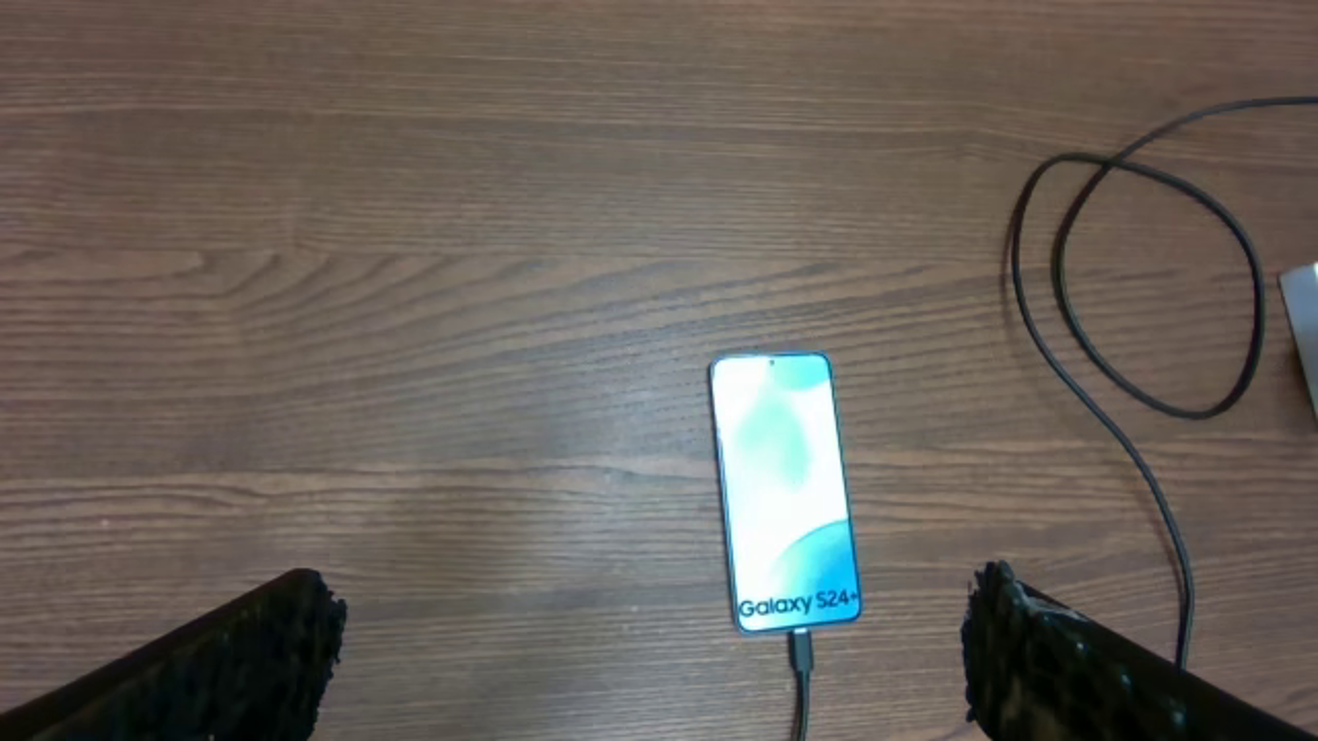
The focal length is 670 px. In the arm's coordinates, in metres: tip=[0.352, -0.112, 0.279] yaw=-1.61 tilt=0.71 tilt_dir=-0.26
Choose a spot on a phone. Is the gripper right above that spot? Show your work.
Phone: at (793, 569)
Going straight down, the gripper lands at: (562, 547)
Error right in the picture ≈ 0.131 m
Error up in the picture ≈ -0.012 m
Picture right, in the arm's axes = (cos(yaw), sin(yaw)) = (cos(-1.61), sin(-1.61)) = (-0.039, -0.999)
Picture up, in the arm's axes = (-sin(yaw), cos(yaw)) = (0.999, -0.039)
Move = error right × picture right + error up × picture up = 0.131 × (-0.039, -0.999) + (-0.012) × (0.999, -0.039) = (-0.017, -0.130) m
New position = tip + move = (0.352, -0.112) + (-0.017, -0.130) = (0.335, -0.242) m
Length of the move = √((-0.017)² + (-0.130)²) = 0.131 m
Lined up (within 0.02 m)? 0.131 ≥ 0.02, so no
